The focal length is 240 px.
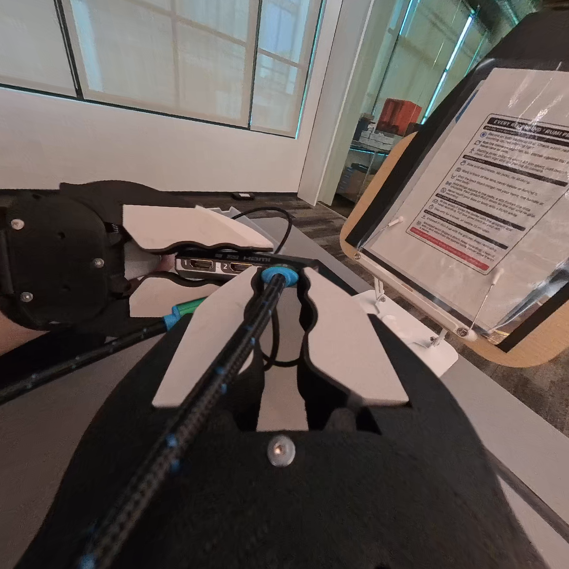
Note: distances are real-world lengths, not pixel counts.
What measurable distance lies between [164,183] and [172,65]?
101.8cm

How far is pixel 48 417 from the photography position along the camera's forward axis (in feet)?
0.87

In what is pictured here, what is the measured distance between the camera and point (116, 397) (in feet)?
0.21

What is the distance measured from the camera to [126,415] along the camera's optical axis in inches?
2.37

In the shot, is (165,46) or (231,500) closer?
(231,500)

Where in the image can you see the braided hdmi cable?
(215, 372)

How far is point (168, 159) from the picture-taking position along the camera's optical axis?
2.48m

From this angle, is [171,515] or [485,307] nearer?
[171,515]

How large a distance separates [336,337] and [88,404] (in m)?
0.34

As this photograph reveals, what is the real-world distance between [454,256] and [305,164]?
138.56 inches

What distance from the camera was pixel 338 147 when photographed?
10.693 feet

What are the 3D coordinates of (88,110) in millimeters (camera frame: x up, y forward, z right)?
(1417, 1946, -1601)

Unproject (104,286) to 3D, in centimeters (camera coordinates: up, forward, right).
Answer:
(-0.1, 14.2, -10.8)

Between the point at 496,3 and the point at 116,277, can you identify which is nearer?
the point at 116,277

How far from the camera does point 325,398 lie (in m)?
0.07

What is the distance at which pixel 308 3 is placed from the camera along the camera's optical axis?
96.49 inches

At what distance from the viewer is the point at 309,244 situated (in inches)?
29.33

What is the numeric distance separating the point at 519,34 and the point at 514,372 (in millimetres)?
1894
